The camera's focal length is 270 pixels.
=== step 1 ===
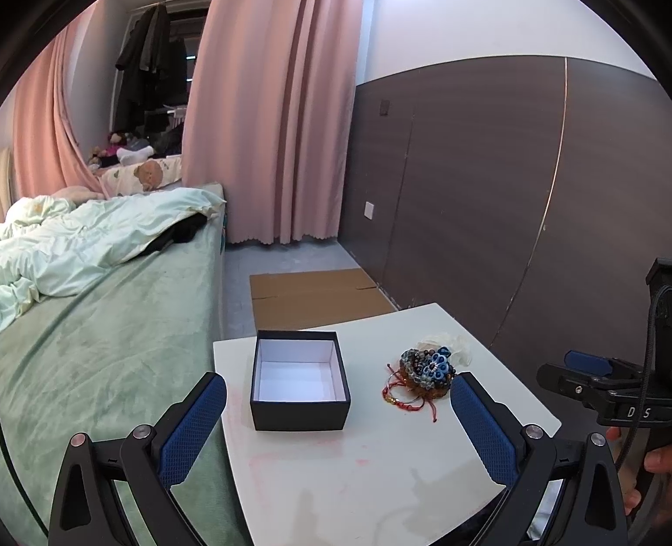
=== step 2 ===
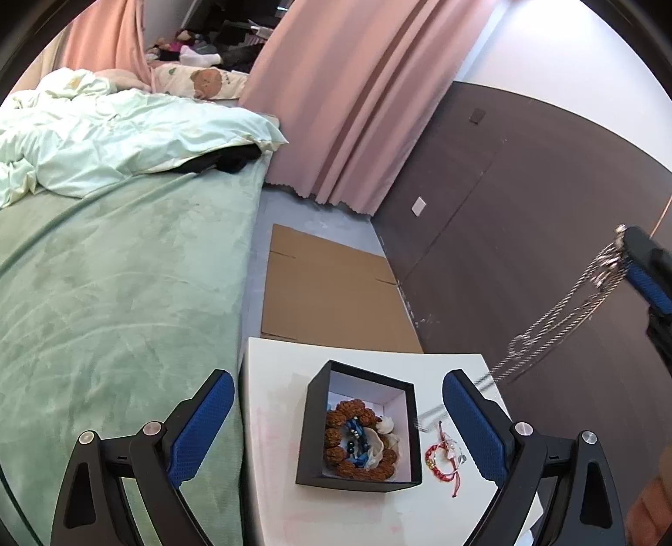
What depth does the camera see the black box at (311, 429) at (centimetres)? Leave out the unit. 20.6
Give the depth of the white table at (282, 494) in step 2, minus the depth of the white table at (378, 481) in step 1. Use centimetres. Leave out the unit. -4.0
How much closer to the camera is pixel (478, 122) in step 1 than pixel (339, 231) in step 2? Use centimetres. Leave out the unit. 82.1
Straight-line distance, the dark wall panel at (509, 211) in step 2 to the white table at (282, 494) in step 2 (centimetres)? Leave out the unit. 103.5
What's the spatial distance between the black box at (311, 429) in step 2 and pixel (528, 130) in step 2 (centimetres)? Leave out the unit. 119.9
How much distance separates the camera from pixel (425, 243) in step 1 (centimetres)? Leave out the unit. 106.2
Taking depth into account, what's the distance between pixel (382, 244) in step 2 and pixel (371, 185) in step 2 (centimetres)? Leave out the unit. 37.3
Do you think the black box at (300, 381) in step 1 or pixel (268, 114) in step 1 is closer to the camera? black box at (300, 381) in step 1
